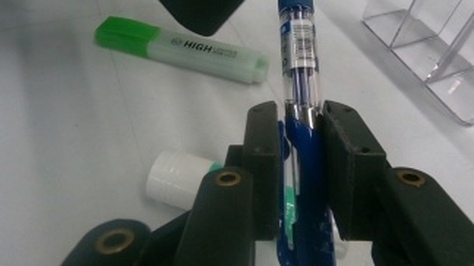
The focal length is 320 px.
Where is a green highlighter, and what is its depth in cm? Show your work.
Pixel: (234, 63)
Opposite edges: (97, 29), (266, 70)
Apparent size = sqrt((266 - 97)^2 + (70 - 29)^2) = 174 px
Physical size: about 11.8 cm
Distance from the camera = focal length * physical size / apparent size = 320 * 11.8 / 174 = 21.7 cm
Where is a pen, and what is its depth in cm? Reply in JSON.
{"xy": [305, 249], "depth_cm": 8.4}
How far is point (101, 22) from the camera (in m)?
0.237
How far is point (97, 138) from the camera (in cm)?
17.7
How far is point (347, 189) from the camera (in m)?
0.073
